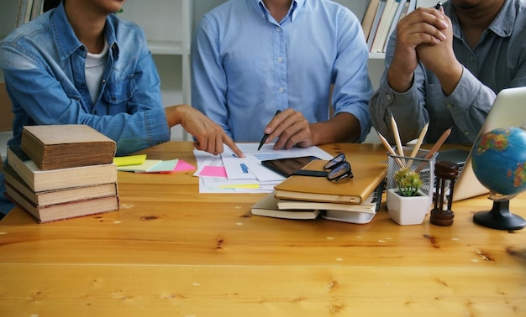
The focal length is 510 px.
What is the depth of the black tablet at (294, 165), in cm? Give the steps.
Edges: (261, 163), (319, 159)
Real size across the line of sight ~ 14.2 cm
Size in pixels = sqrt((319 - 261)**2 + (163 - 159)**2) = 58 px
Depth = focal length * real size / size in pixels = 510 * 14.2 / 58 = 124.9 cm
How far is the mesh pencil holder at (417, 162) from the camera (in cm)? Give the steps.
Edges: (437, 152), (430, 202)
Real size across the line of sight ~ 9.5 cm
Size in pixels = sqrt((437 - 430)**2 + (202 - 152)**2) = 50 px
Depth = focal length * real size / size in pixels = 510 * 9.5 / 50 = 96.9 cm
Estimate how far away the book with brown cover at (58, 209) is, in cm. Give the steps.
Edges: (8, 197), (119, 208)
Real size across the line of sight ~ 19.7 cm
Size in pixels = sqrt((119 - 8)**2 + (208 - 197)**2) = 112 px
Depth = focal length * real size / size in pixels = 510 * 19.7 / 112 = 89.7 cm
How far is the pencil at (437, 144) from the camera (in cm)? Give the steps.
Edges: (450, 128), (425, 159)
Real size across the line of sight ~ 7.7 cm
Size in pixels = sqrt((450 - 425)**2 + (159 - 128)**2) = 40 px
Depth = focal length * real size / size in pixels = 510 * 7.7 / 40 = 98.2 cm
